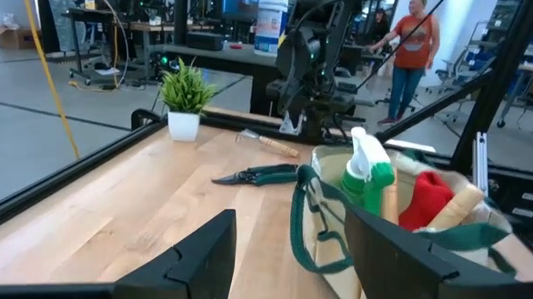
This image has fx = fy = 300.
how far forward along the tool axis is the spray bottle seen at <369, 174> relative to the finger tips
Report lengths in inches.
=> 4.7 inches.
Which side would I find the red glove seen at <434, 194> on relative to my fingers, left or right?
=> Right.
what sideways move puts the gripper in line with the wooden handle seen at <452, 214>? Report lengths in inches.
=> 6.0 inches to the right.
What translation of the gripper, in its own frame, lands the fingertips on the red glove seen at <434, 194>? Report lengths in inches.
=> 6.2 inches to the right, 2.7 inches down, 6.5 inches forward.
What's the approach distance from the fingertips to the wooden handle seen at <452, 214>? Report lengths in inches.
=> 4.9 inches.
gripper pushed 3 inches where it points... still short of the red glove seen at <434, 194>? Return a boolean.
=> True
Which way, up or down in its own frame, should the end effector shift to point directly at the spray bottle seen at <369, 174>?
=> Down.
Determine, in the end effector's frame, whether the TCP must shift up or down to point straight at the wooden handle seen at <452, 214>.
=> Down.
